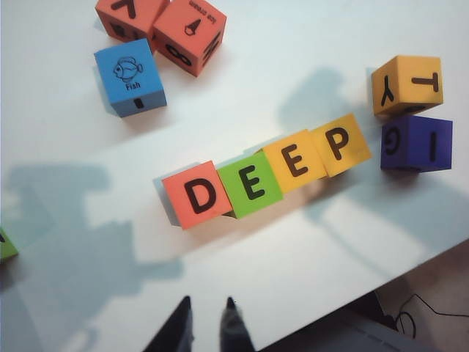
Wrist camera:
Input: Q: lateral offset of the yellow block at (339, 141) from the end effector's fingertips.
[A] left by 10.5 centimetres
[B] right by 10.5 centimetres
Output: [B]
Input: Tell me the end-effector-frame translation to the blue block at (126, 65).
[A] right by 9.7 centimetres, down by 2.1 centimetres, forward by 25.0 centimetres
[B] left by 9.7 centimetres, up by 2.1 centimetres, forward by 25.0 centimetres
[C] left by 9.7 centimetres, down by 2.1 centimetres, forward by 25.0 centimetres
[D] right by 9.7 centimetres, up by 2.1 centimetres, forward by 25.0 centimetres
Output: [B]
Input: Along the direction of approach, how far does the red-orange block at (196, 192) lie ahead of the tips?
[A] 19.6 centimetres
[B] 38.0 centimetres
Output: [A]
Input: hand lined up w/ the red-orange block at (196, 192) to within 4 centimetres?
[A] No
[B] Yes
Output: [A]
Input: left or right for the green block at (248, 179)
[A] left
[B] right
Output: [B]
